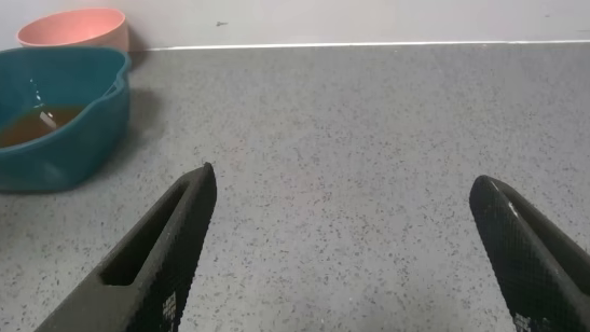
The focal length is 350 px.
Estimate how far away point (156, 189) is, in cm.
37.3
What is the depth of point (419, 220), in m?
0.331
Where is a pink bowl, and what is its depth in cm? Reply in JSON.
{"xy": [72, 27], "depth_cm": 56.1}
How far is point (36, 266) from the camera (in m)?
0.305
